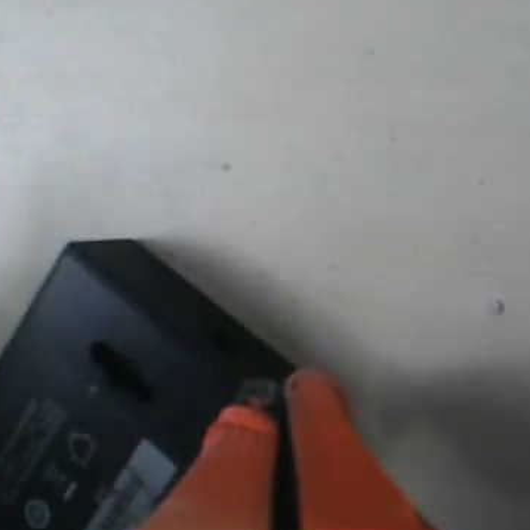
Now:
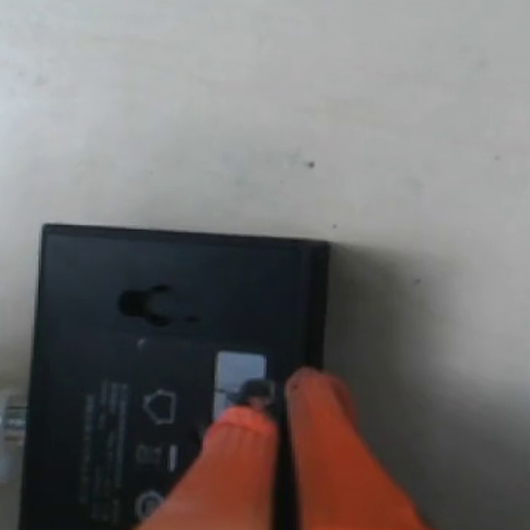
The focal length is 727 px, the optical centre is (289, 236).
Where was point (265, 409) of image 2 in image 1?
on the gripper
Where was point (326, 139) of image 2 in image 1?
[237, 144]
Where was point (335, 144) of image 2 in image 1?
[245, 147]
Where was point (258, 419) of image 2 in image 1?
on the gripper
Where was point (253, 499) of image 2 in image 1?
on the gripper
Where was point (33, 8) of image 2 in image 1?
out of view
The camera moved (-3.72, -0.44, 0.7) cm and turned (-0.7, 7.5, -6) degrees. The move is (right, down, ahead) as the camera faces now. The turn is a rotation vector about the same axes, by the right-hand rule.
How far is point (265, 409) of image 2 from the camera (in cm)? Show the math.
In image 1: it moves with the camera, so can't triangulate
Depth: about 10.3 cm
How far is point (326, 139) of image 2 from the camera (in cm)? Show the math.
In image 1: (237, 144)
Lens distortion: small
With the camera's turn undone = (237, 144) rotated by (0.7, -7.5, 6) degrees = (151, 123)
Disparity in x = 151 - 326 = -175 px
Pixels from centre = 151 - 289 = -138 px
Depth = (focal length * move right - pixels from centre * move ahead) / disparity = (727 * (-3.72) - (-138) * 0.7) / (-175) = (-2704.44 - (-96.6)) / (-175) = -2607.84 / (-175) = 14.9 cm
